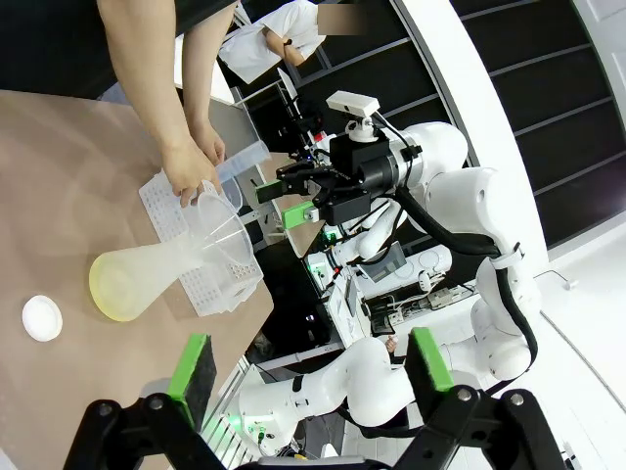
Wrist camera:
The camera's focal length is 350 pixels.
> Find the depth of the spot at x=164, y=210. (Unit: meters) Number only.
0.59
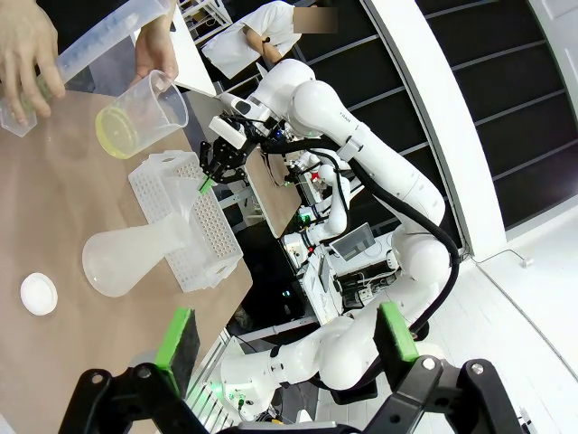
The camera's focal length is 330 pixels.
> Find the depth of the spot at x=549, y=213. (Unit: meters) Number only.
4.03
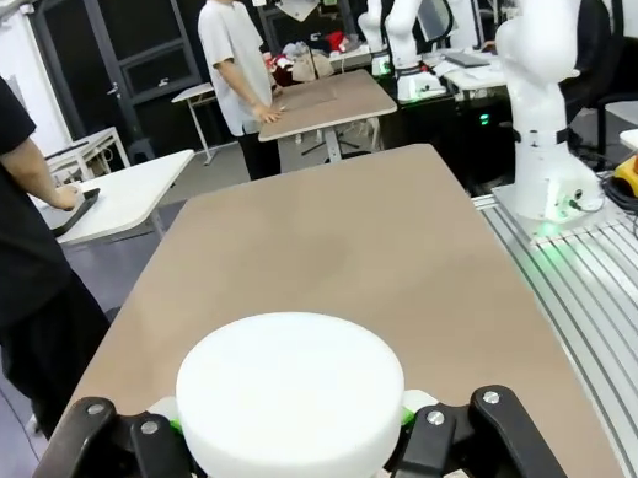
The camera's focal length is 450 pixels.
> Find the depth of the spot at x=484, y=302. (Unit: meters) Number only.
0.49
